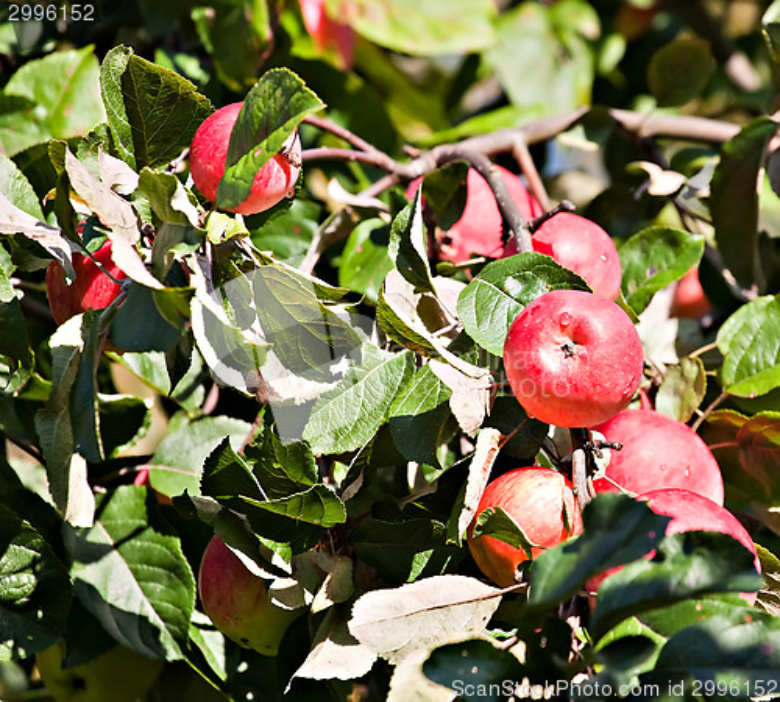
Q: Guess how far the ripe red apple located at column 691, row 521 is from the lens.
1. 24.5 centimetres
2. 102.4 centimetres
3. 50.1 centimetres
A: 3.
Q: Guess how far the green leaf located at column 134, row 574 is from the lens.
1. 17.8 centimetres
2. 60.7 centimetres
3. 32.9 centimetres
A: 2.
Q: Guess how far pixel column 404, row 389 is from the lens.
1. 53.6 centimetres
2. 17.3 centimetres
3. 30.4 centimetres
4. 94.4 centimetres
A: 1.
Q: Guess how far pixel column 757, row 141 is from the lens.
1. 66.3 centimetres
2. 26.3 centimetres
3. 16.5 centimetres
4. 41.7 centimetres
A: 1.
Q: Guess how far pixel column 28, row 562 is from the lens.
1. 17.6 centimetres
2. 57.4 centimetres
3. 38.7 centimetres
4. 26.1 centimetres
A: 2.
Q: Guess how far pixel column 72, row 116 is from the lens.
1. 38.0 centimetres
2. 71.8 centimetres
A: 2.
